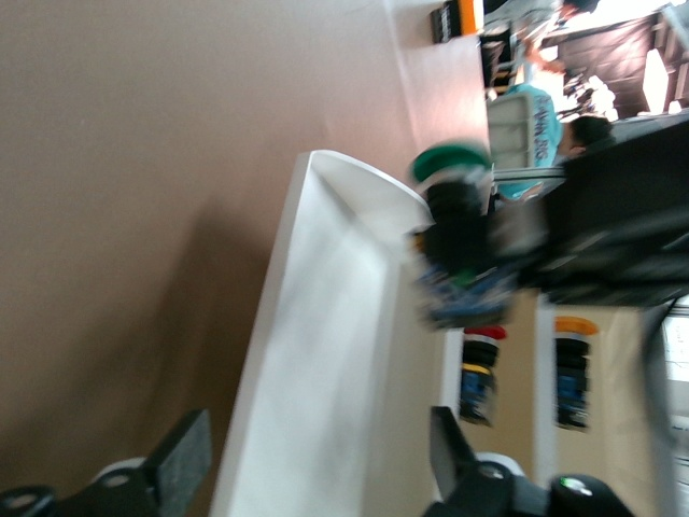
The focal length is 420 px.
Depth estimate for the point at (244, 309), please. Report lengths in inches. 13.3
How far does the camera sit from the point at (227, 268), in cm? 32.2
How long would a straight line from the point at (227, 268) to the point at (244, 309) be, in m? 0.039
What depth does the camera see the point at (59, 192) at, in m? 0.214
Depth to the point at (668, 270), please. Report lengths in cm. 17.4
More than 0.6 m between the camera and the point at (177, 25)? no
